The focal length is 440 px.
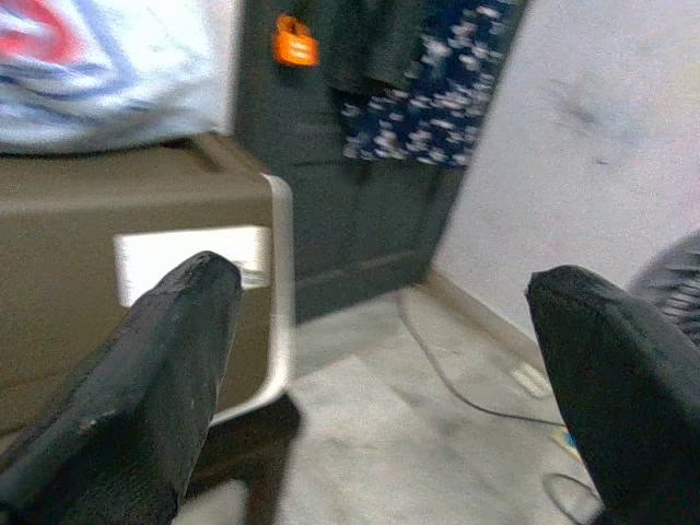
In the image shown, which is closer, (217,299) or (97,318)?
(217,299)

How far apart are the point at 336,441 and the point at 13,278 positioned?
84.6 cm

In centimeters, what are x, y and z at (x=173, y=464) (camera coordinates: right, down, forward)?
(-2.8, 3.2, 6.9)

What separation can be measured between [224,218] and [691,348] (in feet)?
0.982

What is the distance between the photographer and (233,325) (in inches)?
3.93

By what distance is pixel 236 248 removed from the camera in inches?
13.20

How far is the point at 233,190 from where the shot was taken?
0.330 metres

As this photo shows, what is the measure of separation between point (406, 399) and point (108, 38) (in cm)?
100.9

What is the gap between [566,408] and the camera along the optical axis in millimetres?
86

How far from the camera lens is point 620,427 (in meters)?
0.069

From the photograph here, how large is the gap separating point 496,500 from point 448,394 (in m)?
0.286

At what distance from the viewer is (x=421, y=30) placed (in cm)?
91.0

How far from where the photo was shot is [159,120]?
377mm

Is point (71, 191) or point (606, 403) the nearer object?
point (606, 403)

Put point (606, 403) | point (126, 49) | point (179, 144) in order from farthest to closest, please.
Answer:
1. point (179, 144)
2. point (126, 49)
3. point (606, 403)

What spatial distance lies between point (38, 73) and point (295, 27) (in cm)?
58.7

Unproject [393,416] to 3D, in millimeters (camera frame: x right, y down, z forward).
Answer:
(104, 382, 1073)

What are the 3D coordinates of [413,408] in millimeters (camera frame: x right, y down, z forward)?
(160, 376, 1110)

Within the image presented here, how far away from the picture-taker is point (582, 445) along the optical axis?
80mm

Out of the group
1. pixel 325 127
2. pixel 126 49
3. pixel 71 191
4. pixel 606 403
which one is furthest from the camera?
pixel 325 127

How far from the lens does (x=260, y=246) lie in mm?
349

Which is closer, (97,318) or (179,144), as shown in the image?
(97,318)
